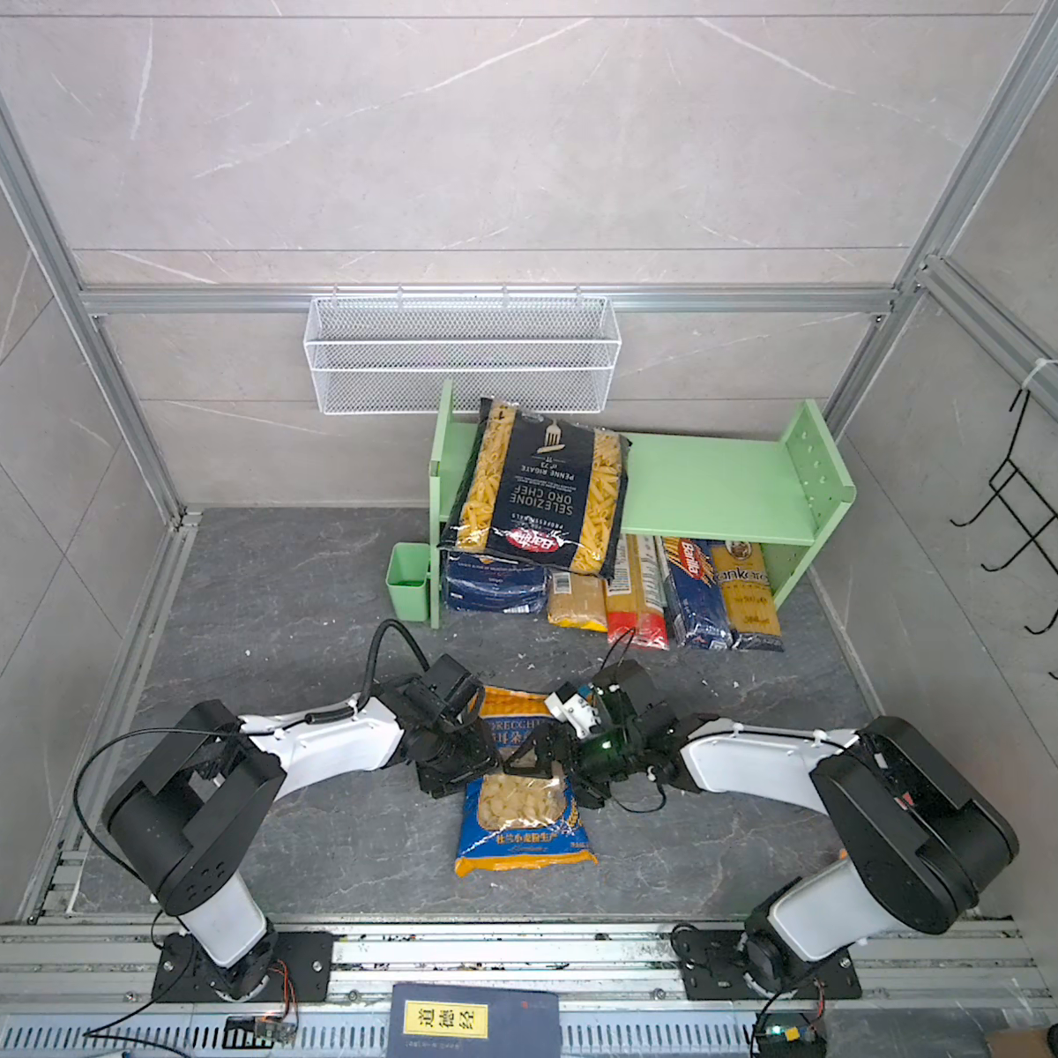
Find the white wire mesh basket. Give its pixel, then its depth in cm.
(377, 368), 89.7 cm
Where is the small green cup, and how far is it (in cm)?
(407, 570), 108.9 cm
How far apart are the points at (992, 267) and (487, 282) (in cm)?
63.3
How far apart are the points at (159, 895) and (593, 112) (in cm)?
90.9
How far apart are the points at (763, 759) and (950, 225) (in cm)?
78.1
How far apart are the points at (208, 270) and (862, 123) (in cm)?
86.7
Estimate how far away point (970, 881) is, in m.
0.445
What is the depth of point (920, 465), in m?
0.950
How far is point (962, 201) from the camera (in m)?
0.828
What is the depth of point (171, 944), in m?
0.761
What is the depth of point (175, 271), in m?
0.918
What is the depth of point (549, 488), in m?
0.795
